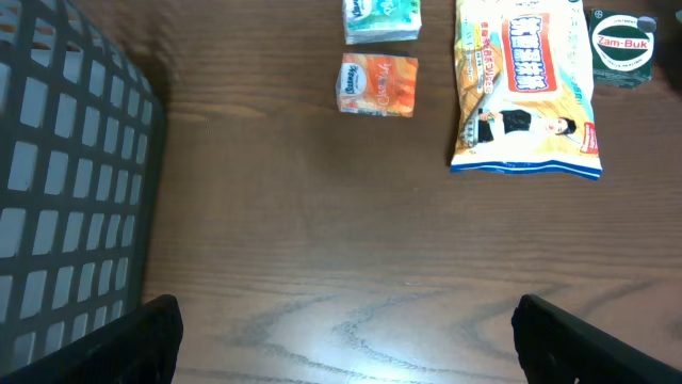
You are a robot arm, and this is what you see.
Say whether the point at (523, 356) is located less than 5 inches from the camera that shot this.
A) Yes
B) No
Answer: A
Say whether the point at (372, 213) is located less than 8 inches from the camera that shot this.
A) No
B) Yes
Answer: A
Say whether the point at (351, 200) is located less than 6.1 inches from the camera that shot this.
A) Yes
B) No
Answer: B
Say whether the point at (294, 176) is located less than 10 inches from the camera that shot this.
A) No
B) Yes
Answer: A
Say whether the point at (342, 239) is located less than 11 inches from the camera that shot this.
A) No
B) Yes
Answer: A
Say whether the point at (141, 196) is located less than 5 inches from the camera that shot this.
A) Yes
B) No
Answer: B
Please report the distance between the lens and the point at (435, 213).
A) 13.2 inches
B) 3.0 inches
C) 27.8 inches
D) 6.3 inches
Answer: A
